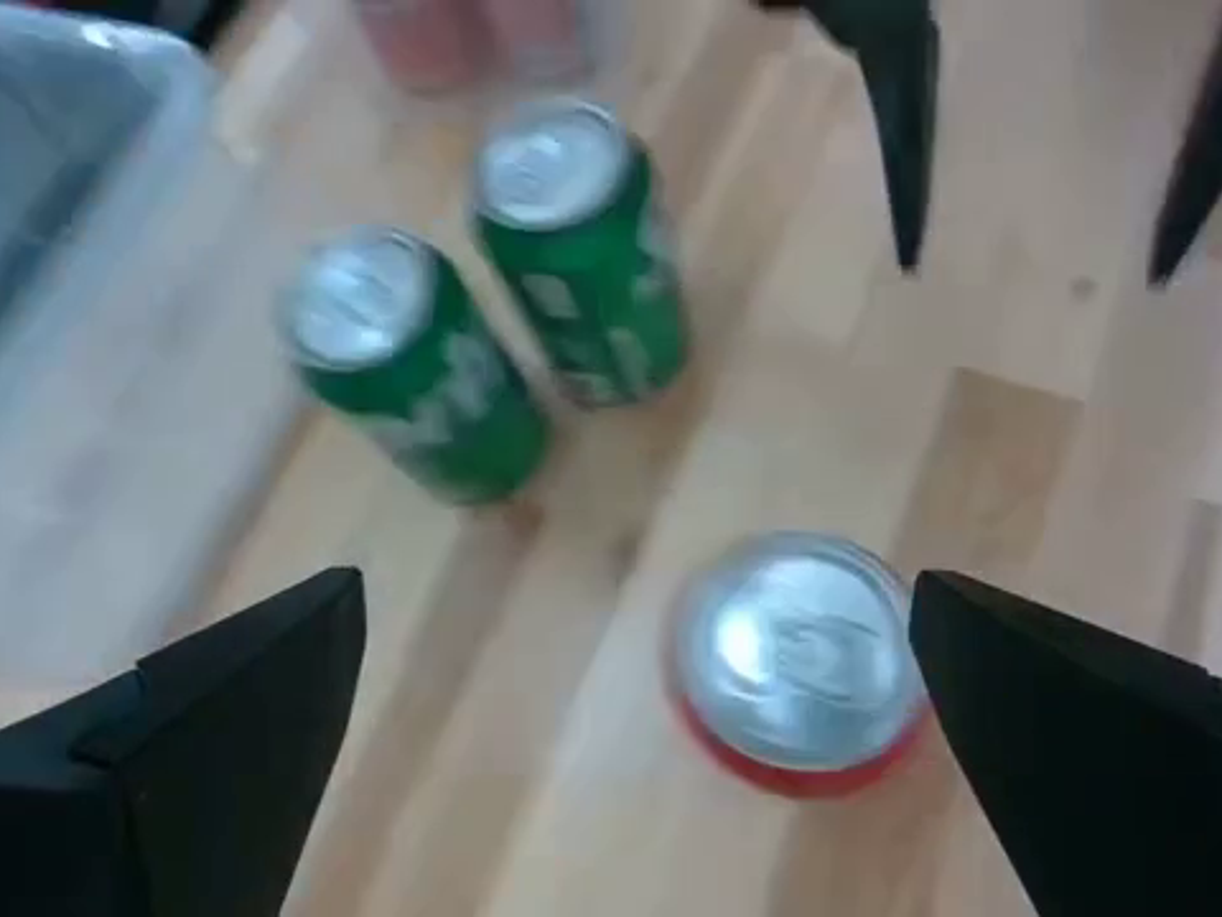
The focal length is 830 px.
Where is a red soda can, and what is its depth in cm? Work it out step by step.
Position in the image: (540, 59)
Edge pixels: (497, 39), (589, 39)
Size in pixels = 589 − 497 = 92 px
Real size ≈ 4.8 cm
Depth = focal length × real size ÷ size in pixels = 830 × 4.8 ÷ 92 = 43.3 cm
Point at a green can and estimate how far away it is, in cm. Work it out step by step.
Position in the image: (406, 365)
Edge pixels: (344, 415), (487, 326)
Size in pixels = √((487 − 344)² + (415 − 326)²) = 168 px
Real size ≈ 5.6 cm
Depth = focal length × real size ÷ size in pixels = 830 × 5.6 ÷ 168 = 27.7 cm
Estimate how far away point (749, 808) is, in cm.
29.2
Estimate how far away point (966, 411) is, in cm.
32.1
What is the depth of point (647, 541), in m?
0.336
